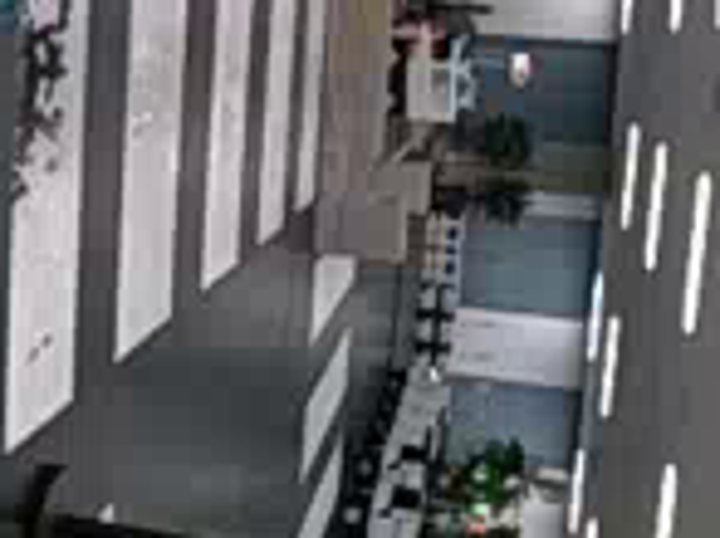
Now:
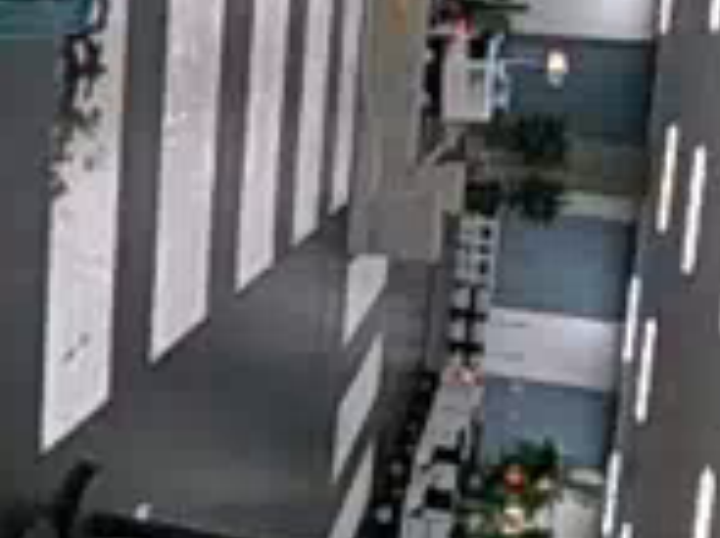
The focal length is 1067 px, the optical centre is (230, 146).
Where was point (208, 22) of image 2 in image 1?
[170, 22]
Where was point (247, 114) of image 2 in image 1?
[211, 114]
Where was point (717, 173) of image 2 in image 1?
[678, 172]
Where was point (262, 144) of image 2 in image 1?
[226, 144]
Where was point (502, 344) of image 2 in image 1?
[469, 344]
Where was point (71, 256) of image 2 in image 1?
[33, 256]
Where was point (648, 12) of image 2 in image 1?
[610, 13]
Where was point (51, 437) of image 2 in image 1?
[15, 437]
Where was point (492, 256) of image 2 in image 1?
[458, 257]
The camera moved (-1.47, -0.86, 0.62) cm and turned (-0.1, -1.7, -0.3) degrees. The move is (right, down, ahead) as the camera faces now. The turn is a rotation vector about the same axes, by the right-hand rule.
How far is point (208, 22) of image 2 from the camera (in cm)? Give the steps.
Same point in image 1: (170, 22)
Lens distortion: small
Corrected for the turn = (170, 22) rotated by (0.1, 1.7, 0.3) degrees = (202, 20)
Disparity in x = 202 − 208 = -6 px, too small to triangulate
Depth by eye ≈ 346.1 cm
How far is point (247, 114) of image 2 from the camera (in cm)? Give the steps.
Same point in image 1: (211, 114)
Lens distortion: small
Corrected for the turn = (211, 114) rotated by (0.1, 1.7, 0.3) degrees = (243, 112)
Disparity in x = 243 − 247 = -4 px, too small to triangulate
Depth by eye ≈ 405.0 cm
